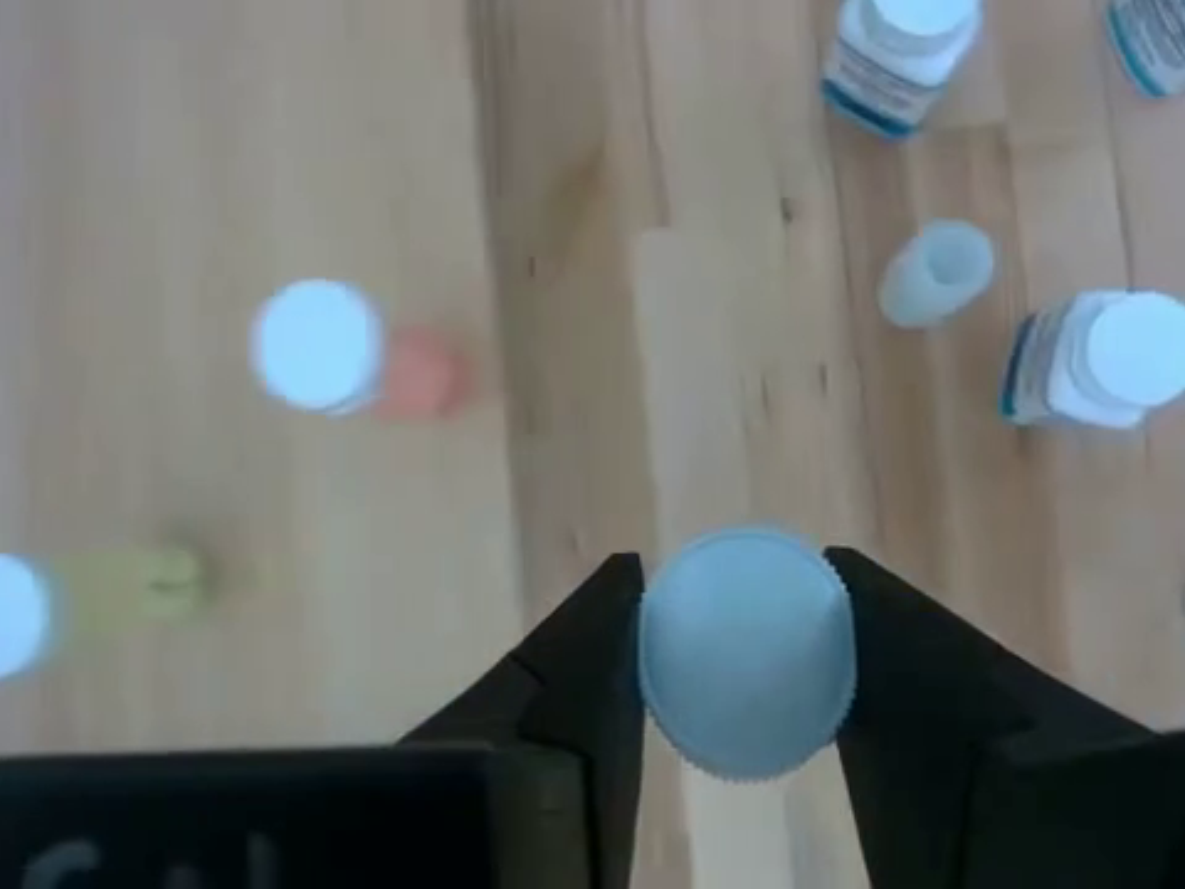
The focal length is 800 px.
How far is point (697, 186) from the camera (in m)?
0.367
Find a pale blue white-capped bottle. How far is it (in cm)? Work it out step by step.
Pixel: (746, 648)
Endpoints: (748, 527), (748, 781)
Size in pixels = 781 - 527 = 254 px
Real size ≈ 2.7 cm
Depth = focal length * real size / size in pixels = 800 * 2.7 / 254 = 8.5 cm
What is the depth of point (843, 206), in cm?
36.3
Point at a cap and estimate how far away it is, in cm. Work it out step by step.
Pixel: (746, 593)
Endpoints: (746, 527), (746, 781)
Size in pixels = 781 - 527 = 254 px
Real size ≈ 2.7 cm
Depth = focal length * real size / size in pixels = 800 * 2.7 / 254 = 8.5 cm
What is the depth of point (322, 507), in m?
0.224
